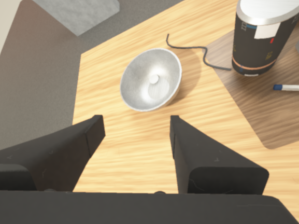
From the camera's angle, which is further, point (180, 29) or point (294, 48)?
point (180, 29)

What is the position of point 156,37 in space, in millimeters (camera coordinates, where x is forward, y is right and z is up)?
(371, 19, 200)

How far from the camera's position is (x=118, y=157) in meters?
0.325

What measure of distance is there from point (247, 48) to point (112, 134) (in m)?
0.318

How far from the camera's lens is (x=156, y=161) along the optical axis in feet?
0.919

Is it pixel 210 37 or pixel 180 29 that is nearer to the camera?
pixel 210 37

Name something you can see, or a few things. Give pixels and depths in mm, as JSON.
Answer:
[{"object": "bowl", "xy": [141, 85], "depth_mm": 337}, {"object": "can", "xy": [266, 24], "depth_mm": 141}, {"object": "coin", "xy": [154, 78], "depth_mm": 327}, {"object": "pencil", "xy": [297, 88], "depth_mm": 199}]

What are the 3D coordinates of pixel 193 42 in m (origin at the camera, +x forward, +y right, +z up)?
(0.314, 0.103, 0.161)

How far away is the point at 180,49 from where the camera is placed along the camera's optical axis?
32.6cm

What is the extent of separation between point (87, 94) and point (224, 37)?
0.397m

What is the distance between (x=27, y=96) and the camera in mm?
2129

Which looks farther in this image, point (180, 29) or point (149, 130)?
point (180, 29)

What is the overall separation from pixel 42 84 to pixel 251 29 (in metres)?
2.496

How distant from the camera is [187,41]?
322mm

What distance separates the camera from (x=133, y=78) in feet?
1.082

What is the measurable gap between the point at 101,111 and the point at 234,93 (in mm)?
326

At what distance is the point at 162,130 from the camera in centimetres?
29.2

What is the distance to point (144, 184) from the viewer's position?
0.280m
